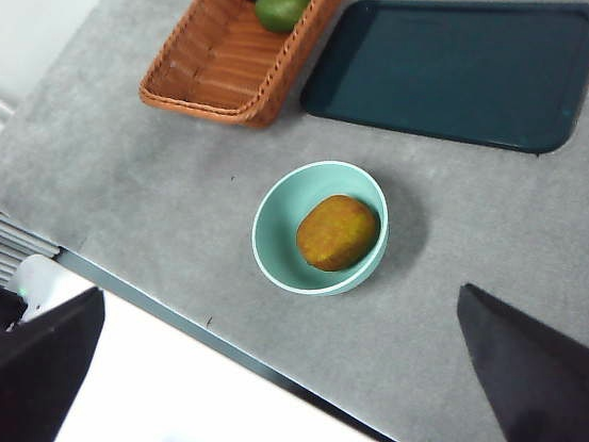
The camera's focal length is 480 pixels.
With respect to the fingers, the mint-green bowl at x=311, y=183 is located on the right.
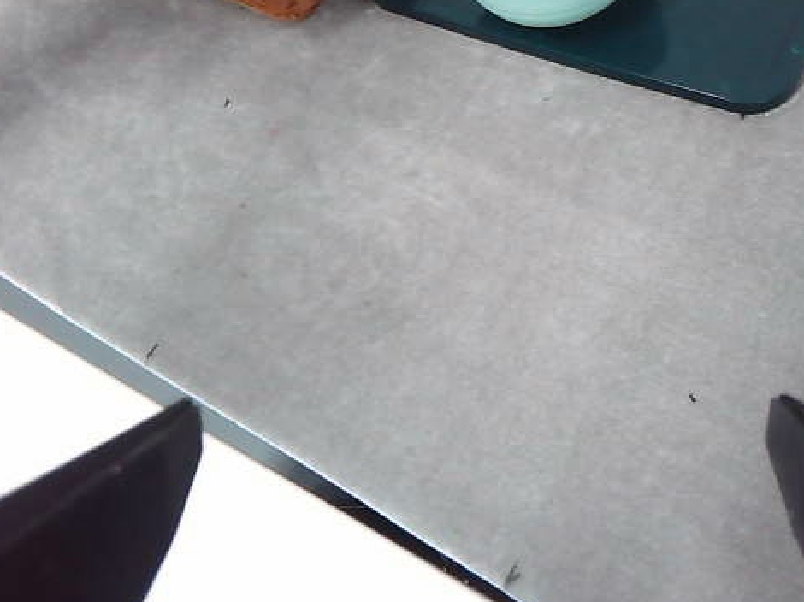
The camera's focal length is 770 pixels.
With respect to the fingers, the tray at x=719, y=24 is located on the right.
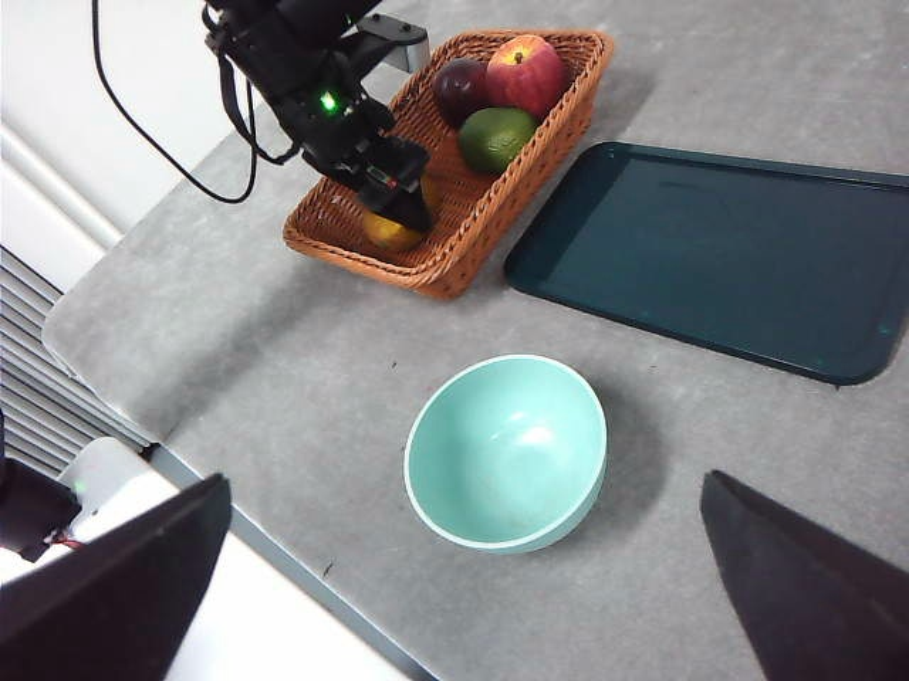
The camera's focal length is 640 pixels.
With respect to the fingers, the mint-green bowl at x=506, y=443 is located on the right.
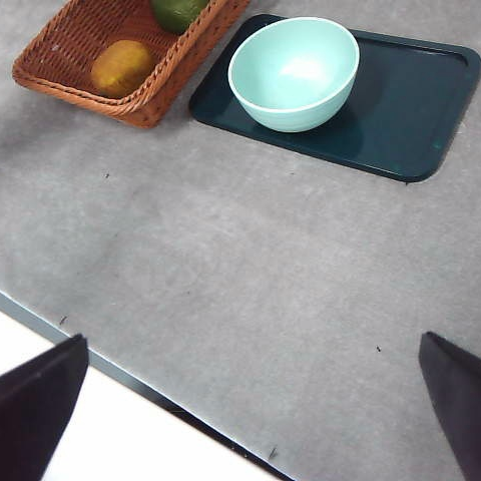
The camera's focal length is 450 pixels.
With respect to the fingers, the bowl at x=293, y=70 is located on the right.
